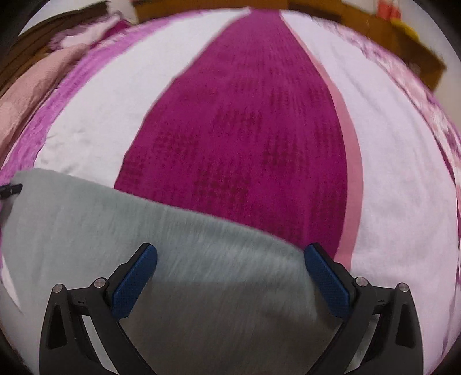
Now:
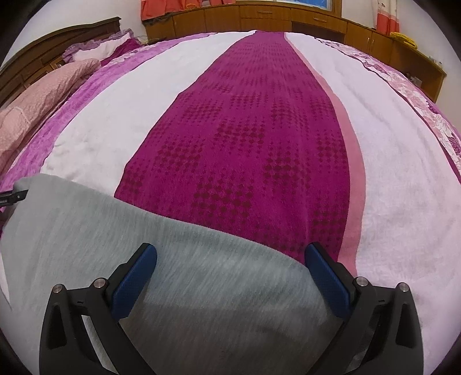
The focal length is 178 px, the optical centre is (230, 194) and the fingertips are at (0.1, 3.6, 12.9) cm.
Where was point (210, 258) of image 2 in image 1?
[214, 245]
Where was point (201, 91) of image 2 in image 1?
[196, 74]
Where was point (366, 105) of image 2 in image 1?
[363, 93]
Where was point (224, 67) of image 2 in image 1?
[219, 49]
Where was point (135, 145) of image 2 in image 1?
[132, 133]
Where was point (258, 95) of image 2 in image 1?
[255, 80]
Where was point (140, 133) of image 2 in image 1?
[136, 120]
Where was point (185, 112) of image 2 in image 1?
[180, 97]
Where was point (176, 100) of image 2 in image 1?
[170, 84]
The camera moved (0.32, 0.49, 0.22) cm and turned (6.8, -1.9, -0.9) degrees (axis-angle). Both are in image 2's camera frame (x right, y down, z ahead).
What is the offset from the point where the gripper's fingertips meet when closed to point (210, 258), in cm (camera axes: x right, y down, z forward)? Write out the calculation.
Same point in image 1: (214, 245)
Lens distortion: too large to triangulate
Depth ≈ 8.2 cm
Right of the camera ≈ -1.0 cm
Down from the camera ≈ 3.1 cm
Offset = (right, down, depth) − fingertips = (-1.0, 3.1, 8.2) − (0.1, 3.6, 12.9) = (-1.1, -0.5, -4.7) cm
Would closing now pinch that exact spot? maybe
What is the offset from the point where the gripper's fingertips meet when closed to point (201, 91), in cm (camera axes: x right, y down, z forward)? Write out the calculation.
Same point in image 1: (196, 74)
Lens distortion: too large to triangulate
Depth ≈ 18.4 cm
Right of the camera ≈ -3.5 cm
Down from the camera ≈ -12.2 cm
Offset = (right, down, depth) − fingertips = (-3.5, -12.2, 18.4) − (0.1, 3.6, 12.9) = (-3.6, -15.8, 5.5) cm
Would closing now pinch that exact spot? no
